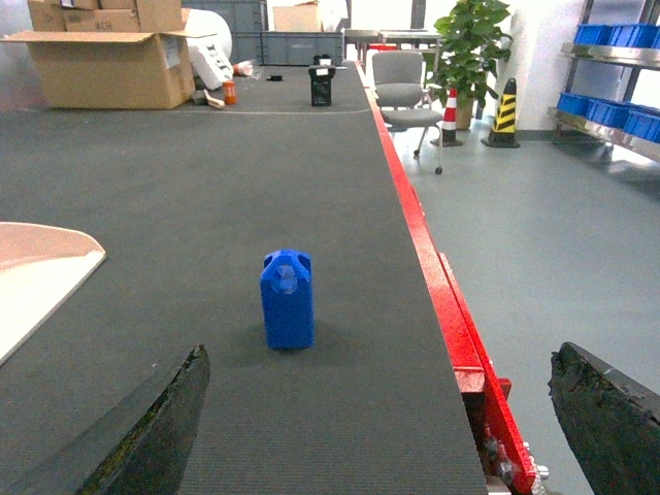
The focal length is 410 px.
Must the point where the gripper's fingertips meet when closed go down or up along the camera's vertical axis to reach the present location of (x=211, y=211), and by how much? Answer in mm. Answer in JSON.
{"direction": "up", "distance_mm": 100}

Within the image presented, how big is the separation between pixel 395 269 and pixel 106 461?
0.491 meters

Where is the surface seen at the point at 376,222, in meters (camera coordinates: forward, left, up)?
(0.679, -0.066, 0.056)

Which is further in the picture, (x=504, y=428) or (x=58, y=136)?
(x=58, y=136)

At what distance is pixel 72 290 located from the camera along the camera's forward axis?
0.499 meters

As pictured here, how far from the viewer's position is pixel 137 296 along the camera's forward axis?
491mm

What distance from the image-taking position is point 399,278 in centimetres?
52.3

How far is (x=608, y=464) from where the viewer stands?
3.16 inches

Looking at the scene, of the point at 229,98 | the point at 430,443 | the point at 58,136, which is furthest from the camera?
the point at 229,98

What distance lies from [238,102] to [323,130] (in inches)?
22.92

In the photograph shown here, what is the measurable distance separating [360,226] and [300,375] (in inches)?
13.13

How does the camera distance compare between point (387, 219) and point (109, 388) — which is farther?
point (387, 219)

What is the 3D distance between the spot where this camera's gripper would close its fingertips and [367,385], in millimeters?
285

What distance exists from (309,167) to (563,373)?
34.38 inches

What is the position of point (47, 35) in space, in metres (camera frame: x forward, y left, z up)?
(1.335, 0.935, 0.717)

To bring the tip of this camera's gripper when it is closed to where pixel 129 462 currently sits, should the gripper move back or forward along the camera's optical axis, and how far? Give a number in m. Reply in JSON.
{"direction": "back", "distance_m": 0.033}

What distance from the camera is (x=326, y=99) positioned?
5.102 feet

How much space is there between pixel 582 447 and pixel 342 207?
65.9 cm

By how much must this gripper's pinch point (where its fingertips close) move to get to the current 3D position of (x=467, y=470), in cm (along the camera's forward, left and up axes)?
(19.9, -8.7, -13.4)

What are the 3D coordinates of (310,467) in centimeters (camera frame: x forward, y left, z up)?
(30.4, 1.9, -15.7)

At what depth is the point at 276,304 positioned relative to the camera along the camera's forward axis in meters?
0.381

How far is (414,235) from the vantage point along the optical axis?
0.639 metres

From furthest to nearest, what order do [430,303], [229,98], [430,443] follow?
[229,98] > [430,303] > [430,443]

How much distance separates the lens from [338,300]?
480 millimetres

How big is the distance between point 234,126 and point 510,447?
46.50 inches

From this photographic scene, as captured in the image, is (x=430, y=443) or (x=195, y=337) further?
(x=195, y=337)

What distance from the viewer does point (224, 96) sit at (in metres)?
1.712
